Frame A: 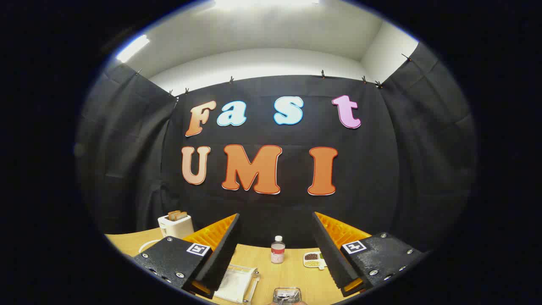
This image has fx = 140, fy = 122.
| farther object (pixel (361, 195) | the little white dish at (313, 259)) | pixel (361, 195) |
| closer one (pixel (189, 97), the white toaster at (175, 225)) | white toaster at (175, 225) |
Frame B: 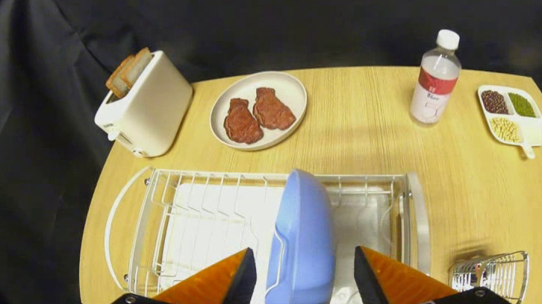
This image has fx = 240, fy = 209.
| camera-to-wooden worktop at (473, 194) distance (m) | 0.272 |
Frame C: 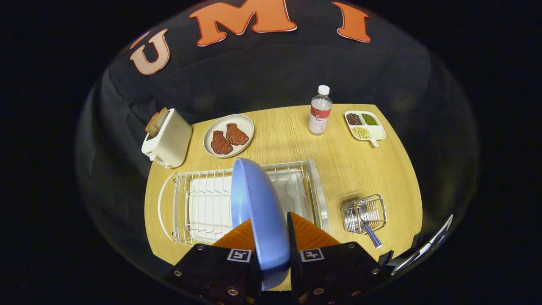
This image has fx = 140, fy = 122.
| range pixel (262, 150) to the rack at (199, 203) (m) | 0.278 |
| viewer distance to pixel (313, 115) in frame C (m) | 0.373 |
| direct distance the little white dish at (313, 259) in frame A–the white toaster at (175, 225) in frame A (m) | 0.679 |
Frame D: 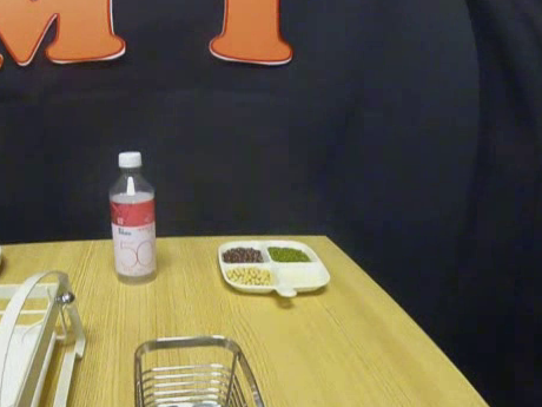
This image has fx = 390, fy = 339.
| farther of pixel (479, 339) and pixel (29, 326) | pixel (479, 339) |
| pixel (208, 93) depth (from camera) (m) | 0.659 |
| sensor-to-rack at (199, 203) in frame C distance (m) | 0.353 |
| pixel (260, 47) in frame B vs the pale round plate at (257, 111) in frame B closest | pale round plate at (257, 111) in frame B |
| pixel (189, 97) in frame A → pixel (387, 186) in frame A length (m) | 1.720 |
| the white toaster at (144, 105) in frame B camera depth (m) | 0.407 |
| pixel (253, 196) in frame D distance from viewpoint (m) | 0.733 |
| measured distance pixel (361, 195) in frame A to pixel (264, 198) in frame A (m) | 0.536 |
